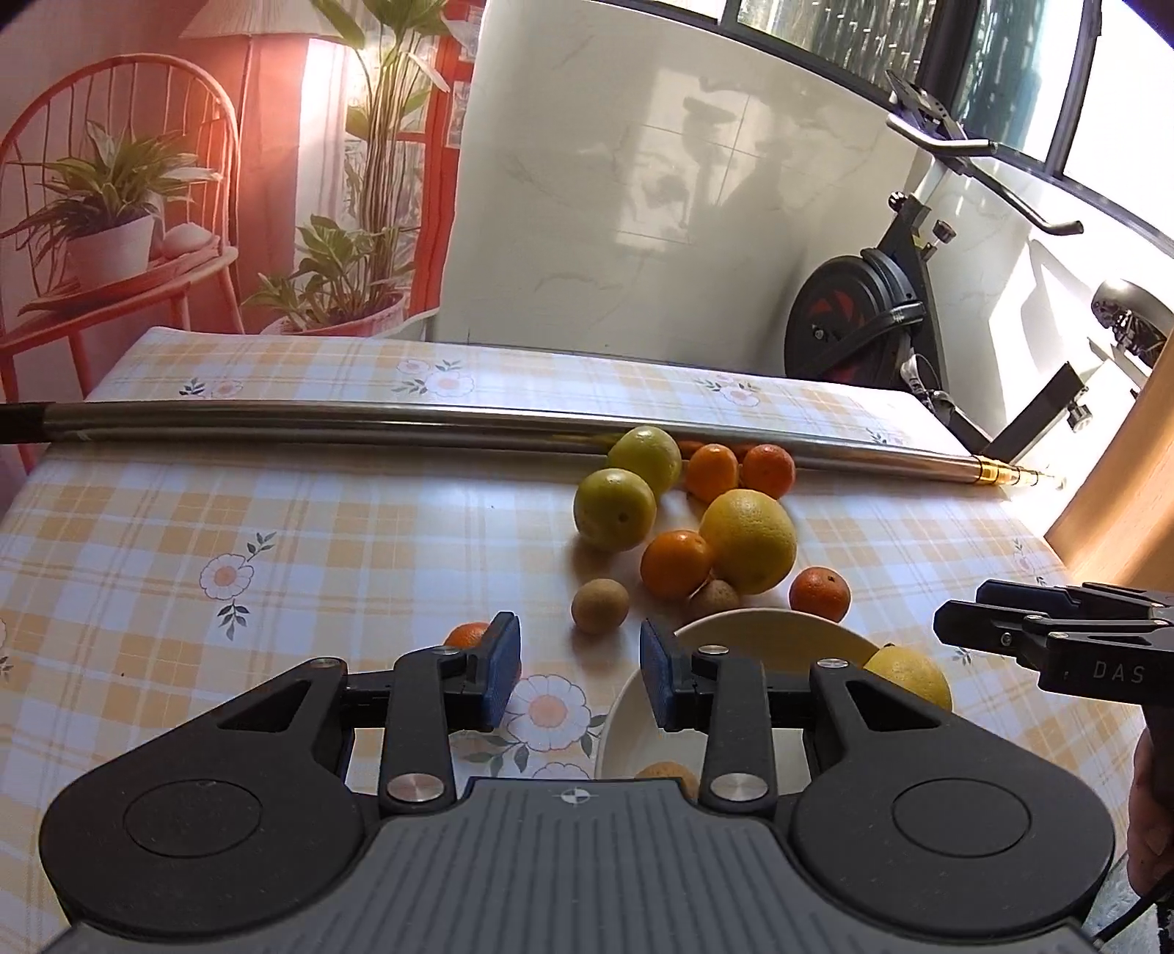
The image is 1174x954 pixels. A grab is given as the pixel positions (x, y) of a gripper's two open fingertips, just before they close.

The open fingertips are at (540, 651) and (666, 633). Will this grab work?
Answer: No

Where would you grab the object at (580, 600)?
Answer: [[590, 568], [603, 671]]

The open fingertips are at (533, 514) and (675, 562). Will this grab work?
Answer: No

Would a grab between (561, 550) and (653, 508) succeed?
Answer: Yes

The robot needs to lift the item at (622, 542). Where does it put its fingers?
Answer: [[546, 523], [668, 533]]

